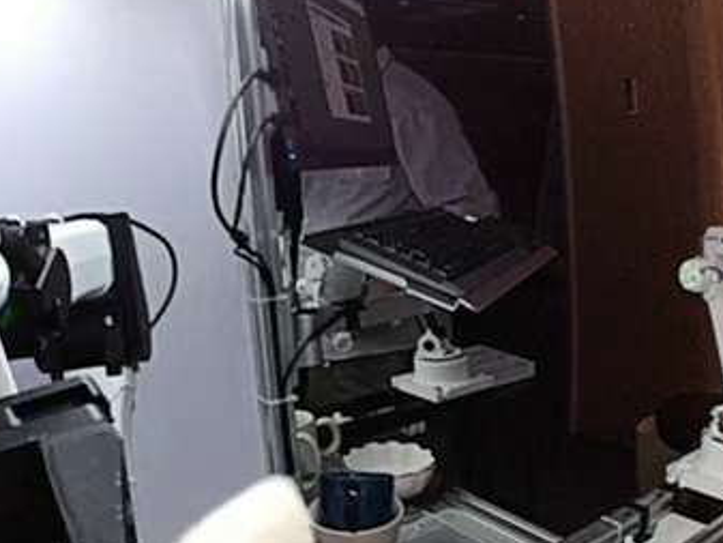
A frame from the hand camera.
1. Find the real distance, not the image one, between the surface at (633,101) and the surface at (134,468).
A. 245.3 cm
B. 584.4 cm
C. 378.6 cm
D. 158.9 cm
A. 245.3 cm
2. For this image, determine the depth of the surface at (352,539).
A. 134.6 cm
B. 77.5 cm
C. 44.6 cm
B. 77.5 cm
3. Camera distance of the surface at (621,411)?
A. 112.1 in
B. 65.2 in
A. 112.1 in
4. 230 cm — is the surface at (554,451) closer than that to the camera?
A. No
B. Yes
A. No
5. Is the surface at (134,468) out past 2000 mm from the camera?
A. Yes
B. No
B. No
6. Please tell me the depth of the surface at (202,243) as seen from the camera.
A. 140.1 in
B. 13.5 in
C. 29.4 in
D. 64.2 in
C. 29.4 in
